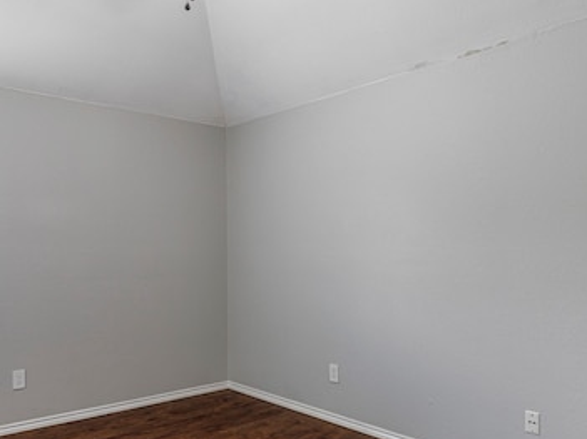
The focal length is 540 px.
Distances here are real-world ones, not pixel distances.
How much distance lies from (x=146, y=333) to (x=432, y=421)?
2.14 metres

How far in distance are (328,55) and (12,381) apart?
3.00 metres

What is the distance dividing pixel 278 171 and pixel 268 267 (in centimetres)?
77

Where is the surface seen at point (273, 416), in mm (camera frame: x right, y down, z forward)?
(-153, 1452, 3877)

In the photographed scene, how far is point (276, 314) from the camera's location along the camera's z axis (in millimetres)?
4234

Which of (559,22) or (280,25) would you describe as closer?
(559,22)

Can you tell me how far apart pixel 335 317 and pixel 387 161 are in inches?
44.6

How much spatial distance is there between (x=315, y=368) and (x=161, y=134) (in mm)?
2175

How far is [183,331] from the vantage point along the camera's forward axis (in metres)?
4.28

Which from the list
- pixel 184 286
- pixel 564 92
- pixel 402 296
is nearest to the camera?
pixel 564 92

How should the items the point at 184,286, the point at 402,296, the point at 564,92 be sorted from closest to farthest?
the point at 564,92, the point at 402,296, the point at 184,286

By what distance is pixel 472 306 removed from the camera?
3.18m

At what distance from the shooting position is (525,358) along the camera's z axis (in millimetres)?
2965

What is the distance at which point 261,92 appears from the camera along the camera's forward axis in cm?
415

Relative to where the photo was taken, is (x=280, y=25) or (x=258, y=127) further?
(x=258, y=127)

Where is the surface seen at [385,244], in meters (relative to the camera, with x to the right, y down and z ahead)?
(0.57, 0.17, 3.58)

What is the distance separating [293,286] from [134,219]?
1326 millimetres

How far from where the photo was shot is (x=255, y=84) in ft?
13.4

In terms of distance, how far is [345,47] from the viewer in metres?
3.51

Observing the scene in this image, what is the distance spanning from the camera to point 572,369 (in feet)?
9.22

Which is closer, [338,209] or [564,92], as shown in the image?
[564,92]

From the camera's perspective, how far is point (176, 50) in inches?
149

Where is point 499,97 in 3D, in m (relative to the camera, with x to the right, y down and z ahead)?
(1.08, -0.64, 3.12)
